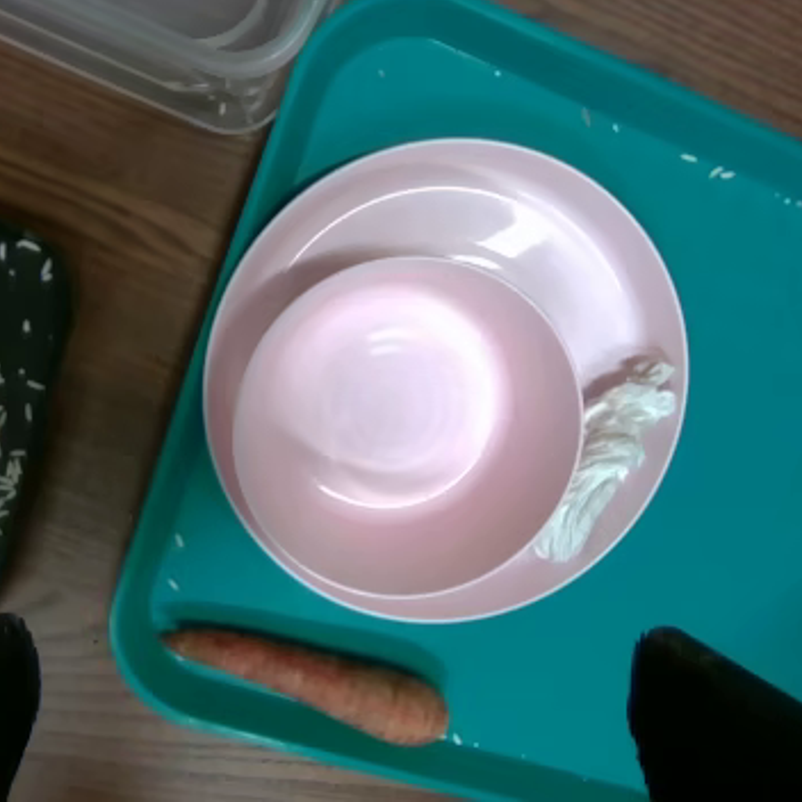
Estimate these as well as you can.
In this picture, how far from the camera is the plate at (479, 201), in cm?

~27.5 cm

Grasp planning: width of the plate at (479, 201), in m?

~0.185 m

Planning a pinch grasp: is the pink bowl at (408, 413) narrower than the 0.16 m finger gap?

Yep

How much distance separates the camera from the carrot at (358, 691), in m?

~0.303 m

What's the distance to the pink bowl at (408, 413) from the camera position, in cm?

~29.3 cm

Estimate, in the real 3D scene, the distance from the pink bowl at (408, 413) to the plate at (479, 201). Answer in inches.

~3.3 in

